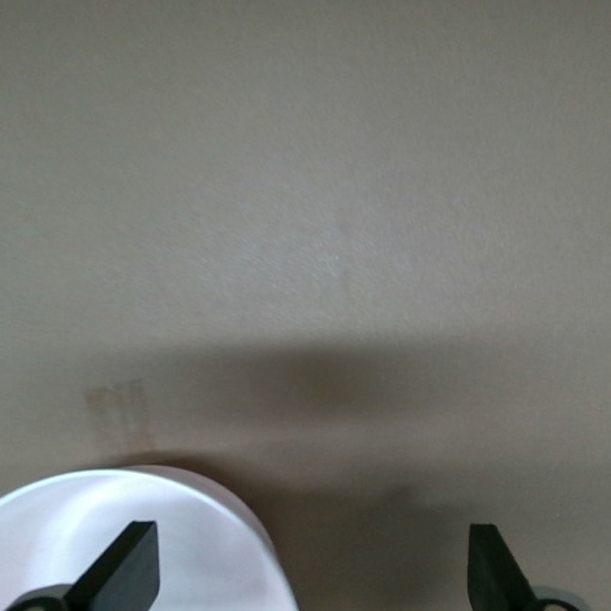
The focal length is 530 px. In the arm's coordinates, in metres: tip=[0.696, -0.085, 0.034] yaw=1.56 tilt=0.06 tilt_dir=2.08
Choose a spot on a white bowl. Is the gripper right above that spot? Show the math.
White bowl: at (224, 602)
Going straight down, the gripper lands at: (316, 488)
Offset right in the image ≈ -0.036 m
Offset up in the image ≈ -0.041 m
Image right, in the arm's axes = (cos(yaw), sin(yaw)) = (cos(1.56), sin(1.56)) = (0.011, 1.000)
Image up, in the arm's axes = (-sin(yaw), cos(yaw)) = (-1.000, 0.011)
Move = offset right * image right + offset up * image up = -0.036 * (0.011, 1.000) + (-0.041) * (-1.000, 0.011) = (0.041, -0.036) m
Goal = tip + move = (0.696, -0.085) + (0.041, -0.036) = (0.737, -0.121) m
Length of the move = sqrt(0.041^2 + (-0.036)^2) = 0.055 m
Lined up (within 0.02 m)? 0.055 >= 0.02, so no
